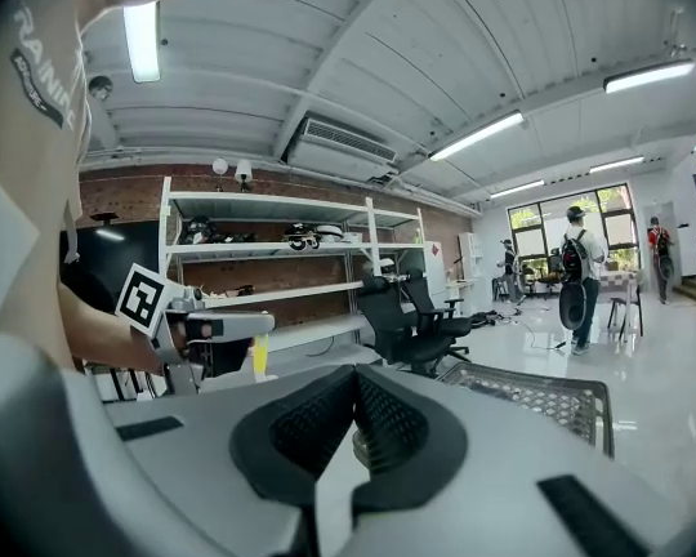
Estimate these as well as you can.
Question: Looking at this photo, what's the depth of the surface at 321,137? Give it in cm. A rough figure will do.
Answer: Somewhere near 177 centimeters.

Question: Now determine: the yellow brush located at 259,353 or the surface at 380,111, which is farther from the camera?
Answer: The surface at 380,111 is further away.

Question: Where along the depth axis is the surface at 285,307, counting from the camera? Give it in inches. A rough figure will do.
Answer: Somewhere near 89 inches.

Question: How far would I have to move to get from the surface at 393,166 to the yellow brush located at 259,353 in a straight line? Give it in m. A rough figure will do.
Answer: The distance is about 3.49 meters.

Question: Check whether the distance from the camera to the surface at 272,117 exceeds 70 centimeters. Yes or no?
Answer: Yes

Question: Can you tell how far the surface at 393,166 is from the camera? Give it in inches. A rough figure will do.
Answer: Roughly 117 inches from the viewpoint.

